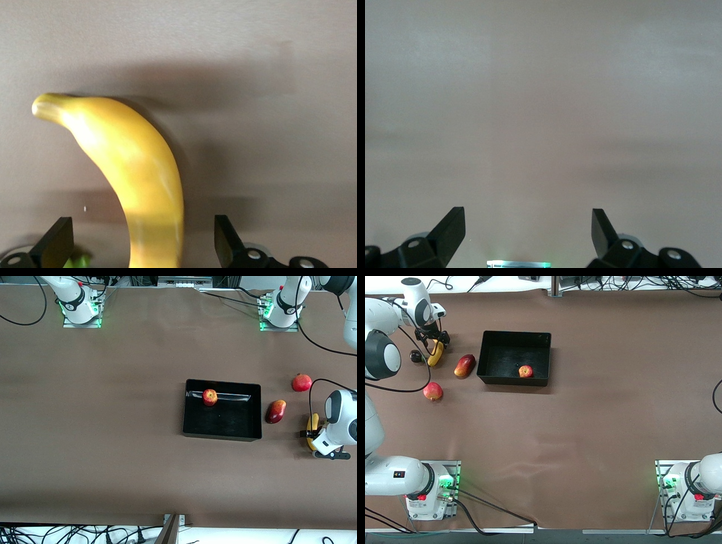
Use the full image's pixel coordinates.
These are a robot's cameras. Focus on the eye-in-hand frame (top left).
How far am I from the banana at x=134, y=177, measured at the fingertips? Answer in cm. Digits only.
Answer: 5.3
